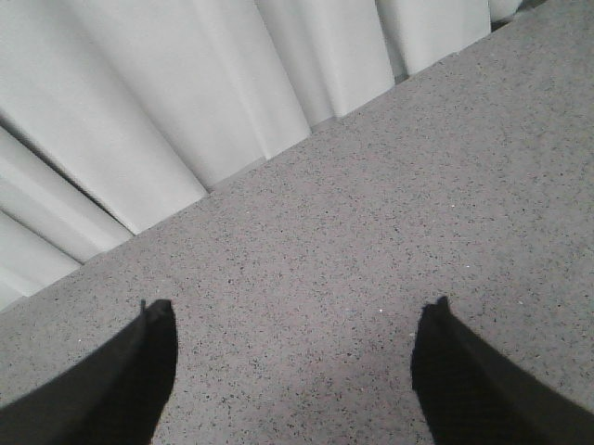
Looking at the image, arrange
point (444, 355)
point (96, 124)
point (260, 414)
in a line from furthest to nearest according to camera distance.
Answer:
point (96, 124)
point (260, 414)
point (444, 355)

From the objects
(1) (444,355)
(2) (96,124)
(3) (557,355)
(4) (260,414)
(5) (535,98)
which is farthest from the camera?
(5) (535,98)

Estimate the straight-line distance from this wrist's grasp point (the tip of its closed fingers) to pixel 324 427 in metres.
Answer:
0.323

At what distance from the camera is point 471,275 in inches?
17.36

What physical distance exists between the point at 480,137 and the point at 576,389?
0.919 feet

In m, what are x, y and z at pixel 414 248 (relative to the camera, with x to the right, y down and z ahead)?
(0.120, 0.046, 0.473)

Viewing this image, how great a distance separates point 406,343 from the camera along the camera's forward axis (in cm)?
42.0

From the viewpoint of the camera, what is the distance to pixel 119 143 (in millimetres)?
478

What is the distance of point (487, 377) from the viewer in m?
0.081

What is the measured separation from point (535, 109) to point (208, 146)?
38.8 centimetres

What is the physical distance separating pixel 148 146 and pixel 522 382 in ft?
1.560

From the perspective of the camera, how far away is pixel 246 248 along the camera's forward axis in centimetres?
52.7

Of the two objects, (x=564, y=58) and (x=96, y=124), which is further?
(x=564, y=58)

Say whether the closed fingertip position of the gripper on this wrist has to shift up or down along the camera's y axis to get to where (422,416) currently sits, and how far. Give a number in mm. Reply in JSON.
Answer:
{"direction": "down", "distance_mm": 143}

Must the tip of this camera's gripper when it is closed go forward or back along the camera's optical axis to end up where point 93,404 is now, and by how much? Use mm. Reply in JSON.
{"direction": "back", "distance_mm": 47}

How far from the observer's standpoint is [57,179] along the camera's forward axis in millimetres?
477

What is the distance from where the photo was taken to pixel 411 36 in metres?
0.576

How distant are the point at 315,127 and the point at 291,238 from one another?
174mm

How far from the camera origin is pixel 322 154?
58.2 cm

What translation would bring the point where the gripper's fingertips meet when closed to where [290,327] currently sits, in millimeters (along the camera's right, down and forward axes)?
(-7, 91, 341)

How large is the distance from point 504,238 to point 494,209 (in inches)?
1.43

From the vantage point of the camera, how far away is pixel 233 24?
0.436 meters

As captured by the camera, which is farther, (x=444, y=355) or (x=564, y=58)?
(x=564, y=58)

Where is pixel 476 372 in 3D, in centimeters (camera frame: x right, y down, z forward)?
(3.2, 3.1, 8.4)

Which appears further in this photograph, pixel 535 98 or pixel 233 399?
pixel 535 98

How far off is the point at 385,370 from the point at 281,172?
10.73 inches

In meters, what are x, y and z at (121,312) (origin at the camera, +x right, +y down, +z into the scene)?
(-0.199, 0.123, 0.519)
